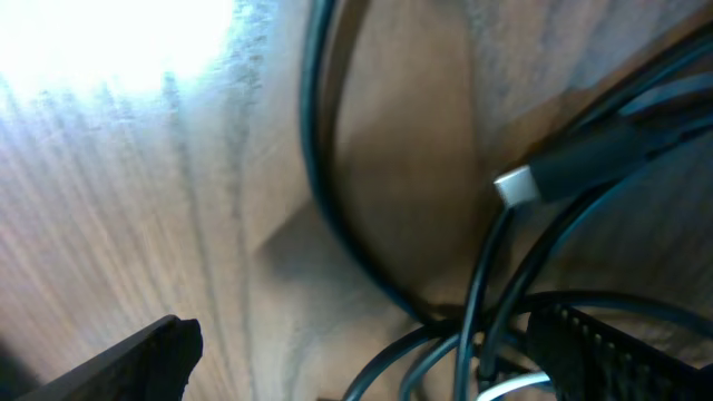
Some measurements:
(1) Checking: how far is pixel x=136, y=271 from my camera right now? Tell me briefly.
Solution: About 4.8 inches from the camera.
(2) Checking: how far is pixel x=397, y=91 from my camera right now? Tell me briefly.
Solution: About 3.1 inches from the camera.
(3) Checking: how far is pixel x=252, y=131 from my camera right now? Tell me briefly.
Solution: About 3.5 inches from the camera.
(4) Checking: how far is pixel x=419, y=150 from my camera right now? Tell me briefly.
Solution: About 3.4 inches from the camera.
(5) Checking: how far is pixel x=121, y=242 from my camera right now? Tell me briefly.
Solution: About 4.6 inches from the camera.
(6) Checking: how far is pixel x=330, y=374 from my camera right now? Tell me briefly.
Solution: About 5.7 inches from the camera.
